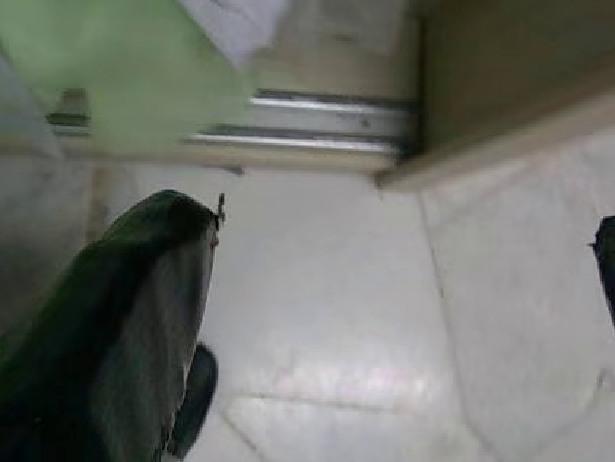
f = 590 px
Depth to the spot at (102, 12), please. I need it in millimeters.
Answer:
254
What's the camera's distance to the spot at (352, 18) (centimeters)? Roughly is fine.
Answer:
43
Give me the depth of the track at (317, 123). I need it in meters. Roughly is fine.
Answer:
0.56
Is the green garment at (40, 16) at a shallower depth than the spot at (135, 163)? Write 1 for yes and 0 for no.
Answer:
1
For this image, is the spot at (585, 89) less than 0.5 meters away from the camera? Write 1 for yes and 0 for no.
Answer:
1
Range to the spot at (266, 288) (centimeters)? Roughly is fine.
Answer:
65
